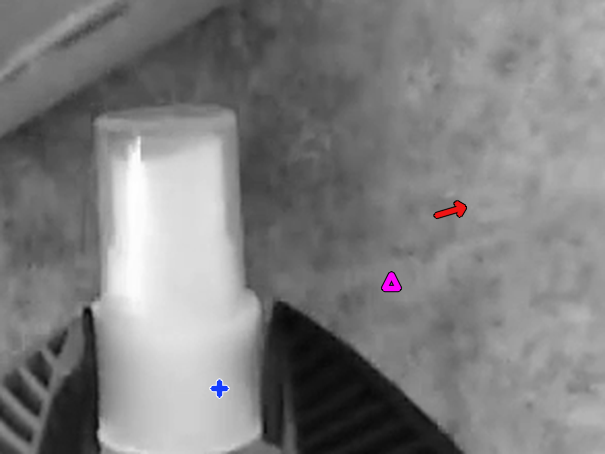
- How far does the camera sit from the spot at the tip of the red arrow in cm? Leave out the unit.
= 14.7
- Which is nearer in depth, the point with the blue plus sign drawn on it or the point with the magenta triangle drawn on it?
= point with the blue plus sign drawn on it
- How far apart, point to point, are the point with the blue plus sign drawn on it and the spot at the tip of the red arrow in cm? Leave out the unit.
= 5.2
